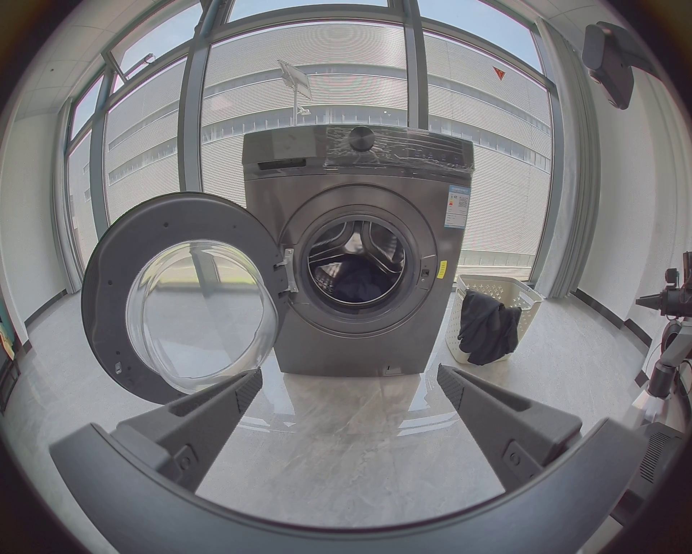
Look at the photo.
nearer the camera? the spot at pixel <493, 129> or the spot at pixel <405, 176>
The spot at pixel <405, 176>.

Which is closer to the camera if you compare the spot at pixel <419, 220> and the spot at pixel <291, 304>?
The spot at pixel <419, 220>.

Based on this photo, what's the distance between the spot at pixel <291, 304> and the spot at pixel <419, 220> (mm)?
Roughly 438 millimeters.

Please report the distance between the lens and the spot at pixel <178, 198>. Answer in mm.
Roughly 228 millimeters.

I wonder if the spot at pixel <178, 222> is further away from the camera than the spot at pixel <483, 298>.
No.

